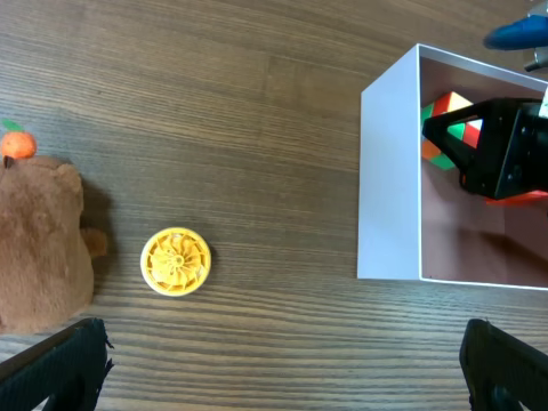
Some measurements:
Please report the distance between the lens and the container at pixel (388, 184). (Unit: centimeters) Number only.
31.4
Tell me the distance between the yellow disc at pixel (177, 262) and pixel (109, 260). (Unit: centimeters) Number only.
5.7
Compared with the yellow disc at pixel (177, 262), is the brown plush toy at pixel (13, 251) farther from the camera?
no
